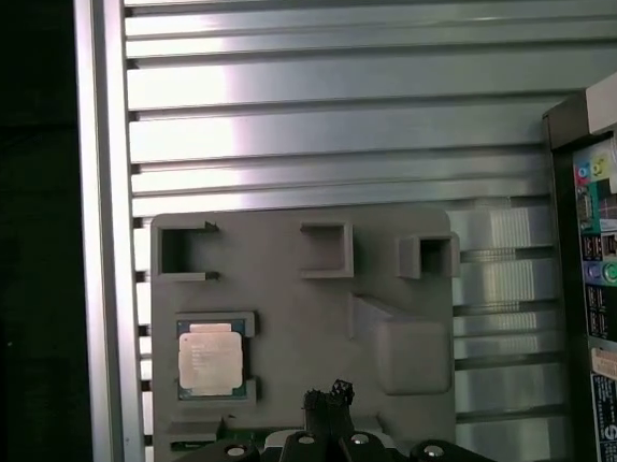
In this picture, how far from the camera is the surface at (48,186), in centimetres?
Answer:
around 112.8cm
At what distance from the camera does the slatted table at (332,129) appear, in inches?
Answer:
around 12.6in
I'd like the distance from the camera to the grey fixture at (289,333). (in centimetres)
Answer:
around 30.5cm
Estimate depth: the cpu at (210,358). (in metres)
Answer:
around 0.286m
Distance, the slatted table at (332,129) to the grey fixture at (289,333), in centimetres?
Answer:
around 15.4cm
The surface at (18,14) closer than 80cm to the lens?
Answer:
no
